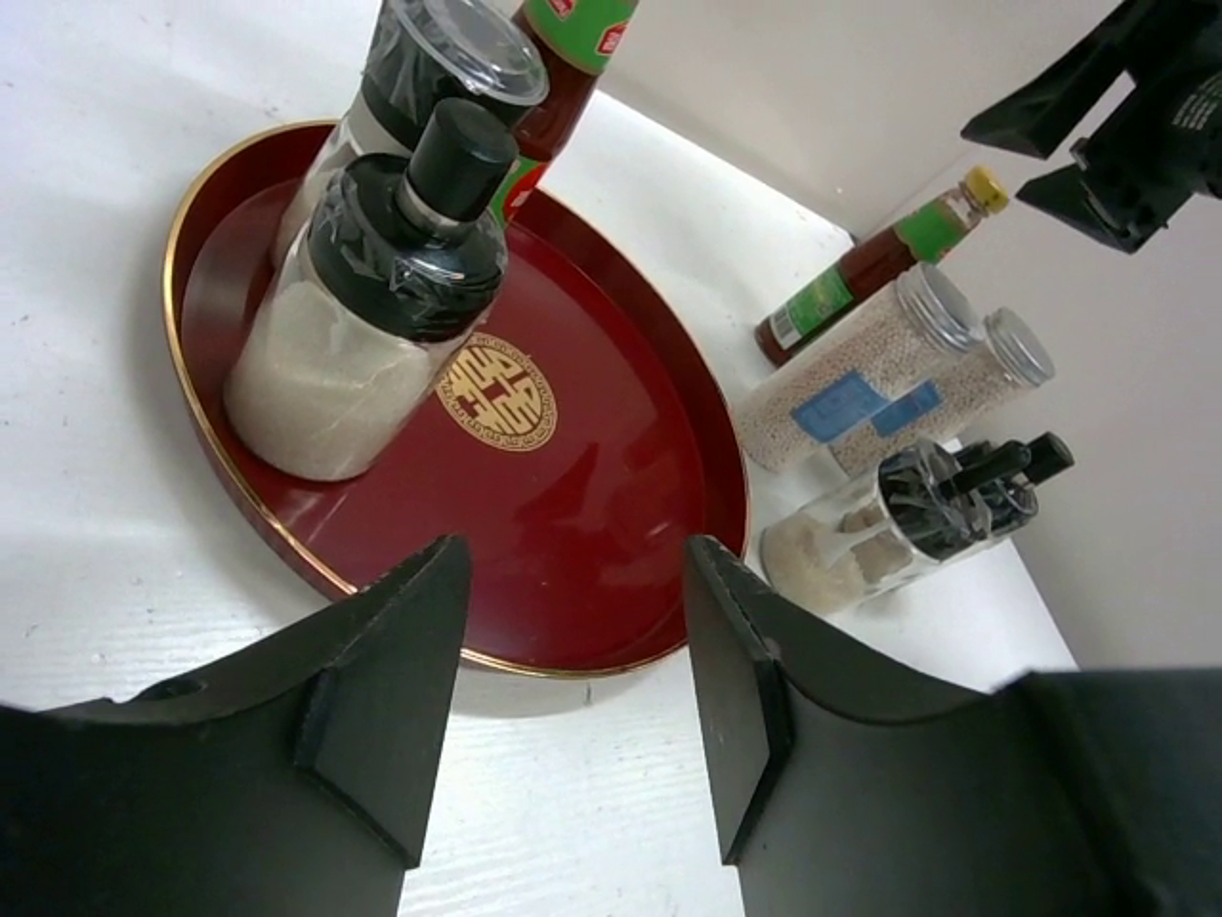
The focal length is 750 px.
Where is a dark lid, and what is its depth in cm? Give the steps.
Location: (464, 157)
Opposite edges: (429, 207), (488, 113)
Apparent size = √((488 - 429)² + (207 - 113)²) = 111 px
Actual size ≈ 3.0 cm
Distance from the camera = focal length × actual size / apparent size = 750 × 3.0 / 111 = 20.3 cm
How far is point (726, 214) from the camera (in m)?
0.679
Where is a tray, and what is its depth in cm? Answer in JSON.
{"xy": [575, 447], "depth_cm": 38.2}
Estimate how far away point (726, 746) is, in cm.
10.5
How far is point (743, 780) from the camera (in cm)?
9.2
